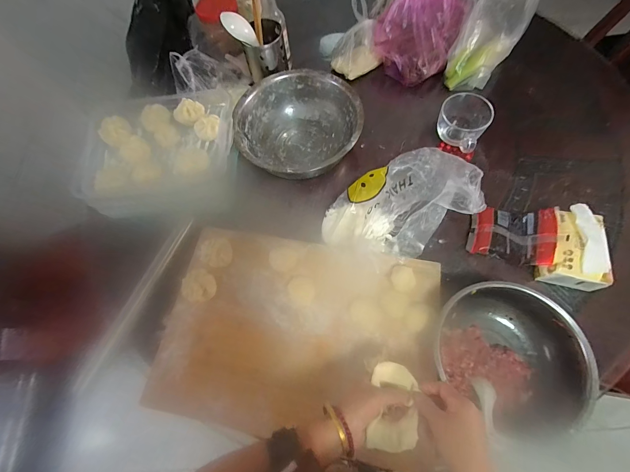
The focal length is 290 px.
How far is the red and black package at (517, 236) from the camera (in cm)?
57.6
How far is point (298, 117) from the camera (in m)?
0.63
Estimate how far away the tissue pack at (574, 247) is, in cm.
54.3
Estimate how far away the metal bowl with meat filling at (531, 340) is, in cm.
48.0
